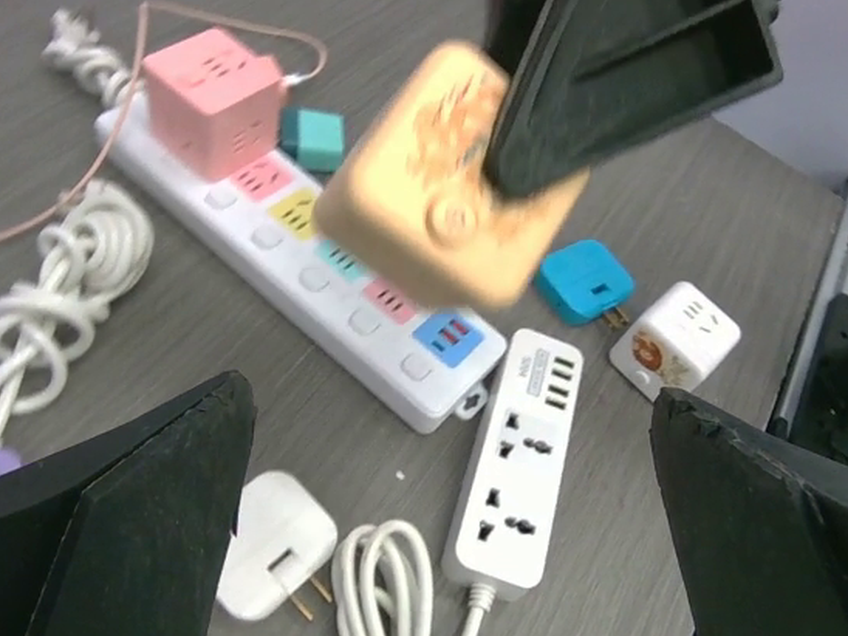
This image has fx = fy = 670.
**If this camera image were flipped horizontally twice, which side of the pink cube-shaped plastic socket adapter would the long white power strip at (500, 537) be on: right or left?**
Right

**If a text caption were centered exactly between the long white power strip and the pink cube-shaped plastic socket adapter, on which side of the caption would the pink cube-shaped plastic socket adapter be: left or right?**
Left

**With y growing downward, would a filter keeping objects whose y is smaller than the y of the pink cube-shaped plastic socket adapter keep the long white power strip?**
No

